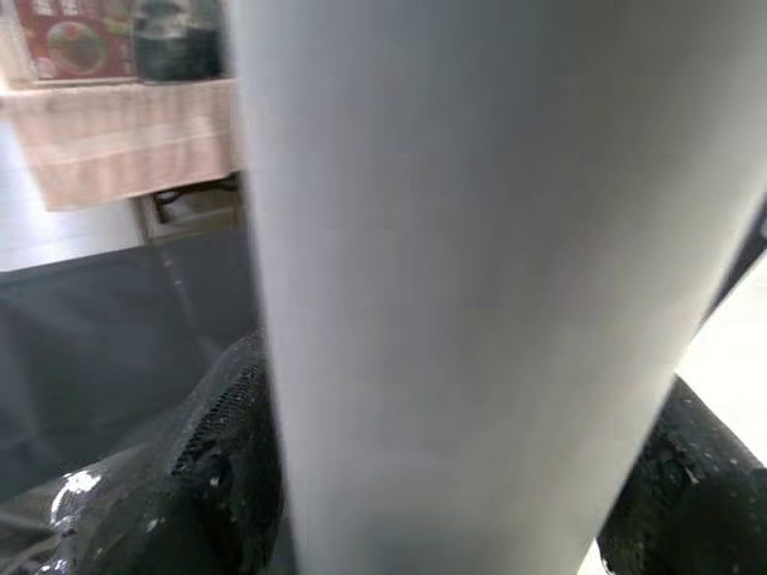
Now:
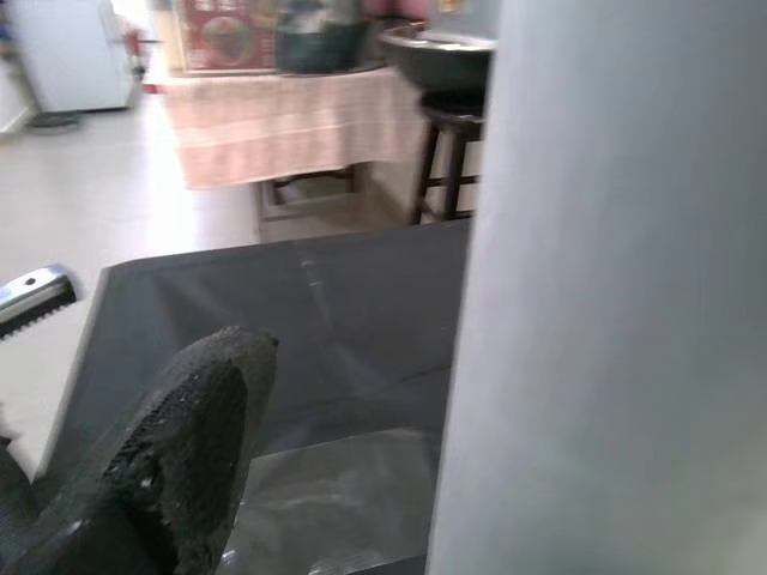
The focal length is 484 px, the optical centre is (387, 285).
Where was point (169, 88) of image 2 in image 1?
[11, 101]
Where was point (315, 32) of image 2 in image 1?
[176, 38]
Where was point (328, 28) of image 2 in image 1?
[191, 33]
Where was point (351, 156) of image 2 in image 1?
[231, 164]
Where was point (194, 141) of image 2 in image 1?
[50, 159]
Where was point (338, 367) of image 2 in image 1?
[201, 359]
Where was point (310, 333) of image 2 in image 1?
[172, 331]
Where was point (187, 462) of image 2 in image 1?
on the gripper
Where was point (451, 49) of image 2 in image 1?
hidden
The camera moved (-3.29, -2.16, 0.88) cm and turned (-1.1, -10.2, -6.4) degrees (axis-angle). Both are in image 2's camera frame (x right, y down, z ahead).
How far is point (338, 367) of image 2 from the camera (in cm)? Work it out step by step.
Same point in image 1: (201, 359)
Lens distortion: small
Without the rotation = (201, 359) rotated by (1.1, 10.2, 6.4) degrees = (289, 331)
Shift in x = 289 - 338 = -49 px
Pixels from centre = 289 - 387 = -98 px
Depth = (focal length × move right - pixels from centre × move ahead) / shift = (484 × (-3.29) - (-98) × 0.88) / (-49) = (-1592.36 - (-86.24)) / (-49) = -1506.12 / (-49) = 30.7 cm
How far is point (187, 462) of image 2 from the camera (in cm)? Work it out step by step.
Same point in image 1: it moves with the camera, so can't triangulate
Depth ≈ 6.6 cm
